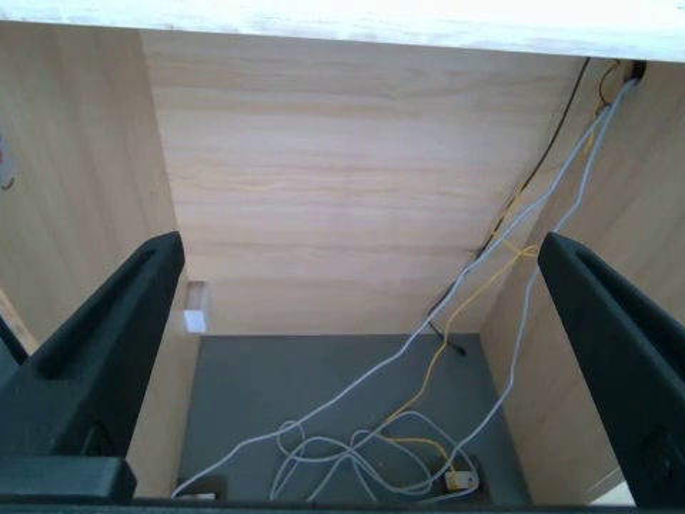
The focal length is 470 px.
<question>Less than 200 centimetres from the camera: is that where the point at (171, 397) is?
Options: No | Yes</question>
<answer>Yes</answer>
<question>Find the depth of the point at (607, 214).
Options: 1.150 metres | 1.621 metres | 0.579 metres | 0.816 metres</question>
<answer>0.816 metres</answer>
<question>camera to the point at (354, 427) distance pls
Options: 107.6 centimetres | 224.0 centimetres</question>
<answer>107.6 centimetres</answer>
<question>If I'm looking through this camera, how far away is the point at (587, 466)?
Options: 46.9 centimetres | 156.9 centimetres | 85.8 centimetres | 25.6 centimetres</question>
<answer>85.8 centimetres</answer>
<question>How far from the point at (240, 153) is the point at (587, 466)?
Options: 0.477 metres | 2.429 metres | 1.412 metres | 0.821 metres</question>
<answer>0.821 metres</answer>
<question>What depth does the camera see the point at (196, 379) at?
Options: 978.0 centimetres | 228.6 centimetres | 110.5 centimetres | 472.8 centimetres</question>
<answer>110.5 centimetres</answer>
